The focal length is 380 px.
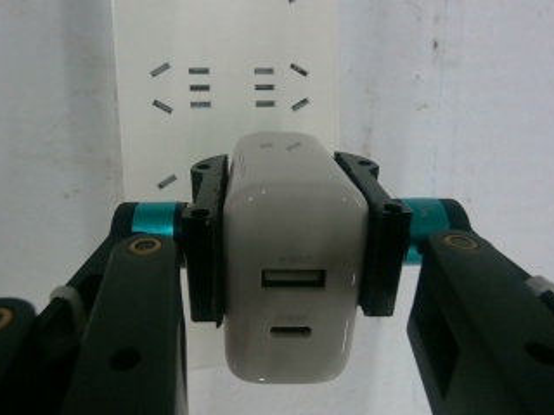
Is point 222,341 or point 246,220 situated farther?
point 222,341

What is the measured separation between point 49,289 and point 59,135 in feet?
0.223

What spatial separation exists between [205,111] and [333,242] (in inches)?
3.21

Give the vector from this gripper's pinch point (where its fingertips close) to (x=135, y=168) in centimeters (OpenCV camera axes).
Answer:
(-5.3, -2.3, 2.4)

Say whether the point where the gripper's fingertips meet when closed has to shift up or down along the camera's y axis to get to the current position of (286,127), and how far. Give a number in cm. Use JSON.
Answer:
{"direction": "up", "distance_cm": 4.0}

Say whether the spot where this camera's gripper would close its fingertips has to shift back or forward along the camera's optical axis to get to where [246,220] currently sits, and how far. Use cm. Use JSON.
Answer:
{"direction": "back", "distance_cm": 3.0}

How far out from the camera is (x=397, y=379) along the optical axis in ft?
0.667

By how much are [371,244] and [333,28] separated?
101 millimetres

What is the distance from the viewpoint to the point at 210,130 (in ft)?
0.466

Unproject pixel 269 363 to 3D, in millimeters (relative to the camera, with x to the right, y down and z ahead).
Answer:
(-2, 40, 95)

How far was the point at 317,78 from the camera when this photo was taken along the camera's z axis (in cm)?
15.0

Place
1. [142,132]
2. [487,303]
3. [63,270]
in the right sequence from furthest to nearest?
[63,270]
[142,132]
[487,303]

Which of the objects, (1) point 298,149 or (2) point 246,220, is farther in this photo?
(1) point 298,149

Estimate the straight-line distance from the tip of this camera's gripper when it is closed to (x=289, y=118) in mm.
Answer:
57

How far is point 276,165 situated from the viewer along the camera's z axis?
0.092 metres

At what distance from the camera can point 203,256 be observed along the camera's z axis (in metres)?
0.084

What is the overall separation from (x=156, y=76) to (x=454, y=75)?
15.0cm

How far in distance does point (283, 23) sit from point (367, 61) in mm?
58

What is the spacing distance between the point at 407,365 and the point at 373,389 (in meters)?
0.023

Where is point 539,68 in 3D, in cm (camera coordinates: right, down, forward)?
(14.0, -7.5, 21.0)

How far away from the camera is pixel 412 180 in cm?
19.7

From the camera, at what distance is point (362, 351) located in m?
0.197

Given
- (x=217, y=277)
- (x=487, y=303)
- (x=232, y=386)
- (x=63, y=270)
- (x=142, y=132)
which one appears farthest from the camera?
(x=232, y=386)

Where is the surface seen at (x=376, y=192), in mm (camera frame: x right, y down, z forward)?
(24, -4, 94)

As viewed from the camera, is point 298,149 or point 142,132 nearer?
point 298,149

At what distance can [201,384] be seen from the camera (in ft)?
0.583

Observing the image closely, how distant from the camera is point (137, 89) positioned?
0.442ft
